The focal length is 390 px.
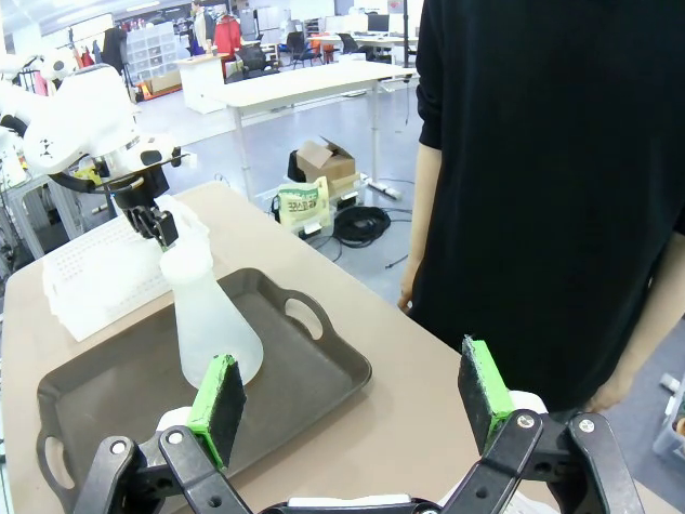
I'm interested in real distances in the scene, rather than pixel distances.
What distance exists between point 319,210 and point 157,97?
20.259 ft

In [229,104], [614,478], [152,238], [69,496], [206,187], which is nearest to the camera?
[614,478]

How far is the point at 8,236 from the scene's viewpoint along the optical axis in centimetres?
182.9

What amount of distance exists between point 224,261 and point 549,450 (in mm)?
627

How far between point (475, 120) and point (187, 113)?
221.40 inches

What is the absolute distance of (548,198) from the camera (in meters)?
0.377

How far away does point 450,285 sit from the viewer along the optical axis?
53.4 centimetres

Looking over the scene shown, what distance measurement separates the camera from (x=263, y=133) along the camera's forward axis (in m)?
3.972

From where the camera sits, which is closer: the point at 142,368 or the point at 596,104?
the point at 596,104

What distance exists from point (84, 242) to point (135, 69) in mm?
6490

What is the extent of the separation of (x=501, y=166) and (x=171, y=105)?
652.3 cm

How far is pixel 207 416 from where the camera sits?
98 mm

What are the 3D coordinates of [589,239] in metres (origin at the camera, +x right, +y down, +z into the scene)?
(0.264, -0.020, 0.364)

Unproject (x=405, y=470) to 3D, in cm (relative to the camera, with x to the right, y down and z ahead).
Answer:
(6.3, 21.2, 34.9)

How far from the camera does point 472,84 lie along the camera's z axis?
15.52 inches

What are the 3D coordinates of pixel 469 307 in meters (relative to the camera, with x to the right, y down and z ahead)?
(0.174, 0.069, 0.519)

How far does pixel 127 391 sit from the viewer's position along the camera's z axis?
43.2 cm

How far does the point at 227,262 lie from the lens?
2.125ft

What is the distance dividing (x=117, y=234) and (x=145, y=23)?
6.508 metres

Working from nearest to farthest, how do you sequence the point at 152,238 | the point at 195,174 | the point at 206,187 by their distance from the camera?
the point at 152,238 < the point at 206,187 < the point at 195,174

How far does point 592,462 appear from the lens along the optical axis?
0.222ft

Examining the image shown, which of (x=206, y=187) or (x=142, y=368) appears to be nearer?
(x=142, y=368)

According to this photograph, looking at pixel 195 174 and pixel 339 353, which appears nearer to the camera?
pixel 339 353
